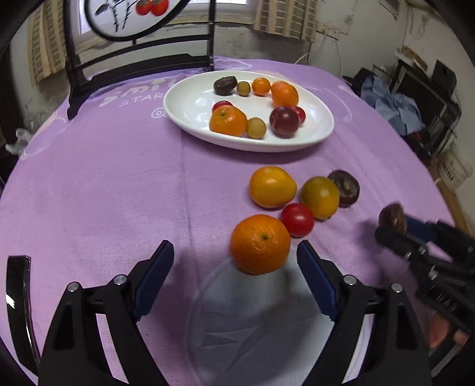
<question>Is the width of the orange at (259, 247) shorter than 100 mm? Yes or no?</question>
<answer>yes</answer>
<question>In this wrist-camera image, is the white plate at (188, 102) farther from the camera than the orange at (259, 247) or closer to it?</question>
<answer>farther</answer>
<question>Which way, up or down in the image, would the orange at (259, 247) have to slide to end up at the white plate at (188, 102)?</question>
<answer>up</answer>
